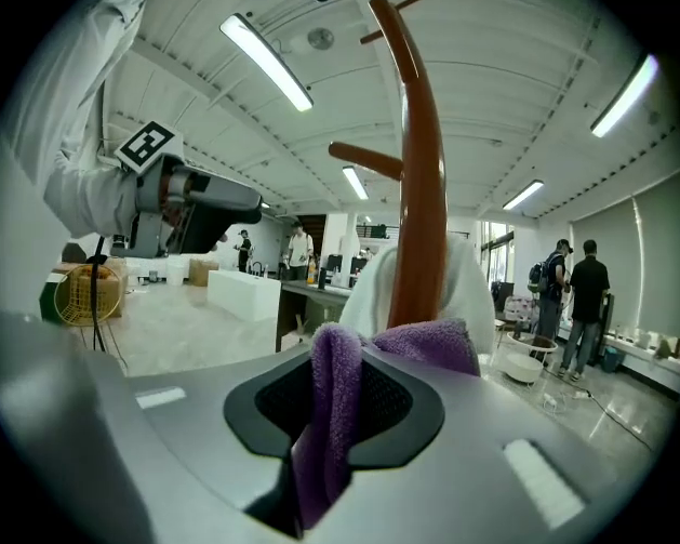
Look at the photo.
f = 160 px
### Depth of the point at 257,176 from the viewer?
10.6ft

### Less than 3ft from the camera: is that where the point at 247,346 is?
nope

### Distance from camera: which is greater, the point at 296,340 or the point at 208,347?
the point at 296,340

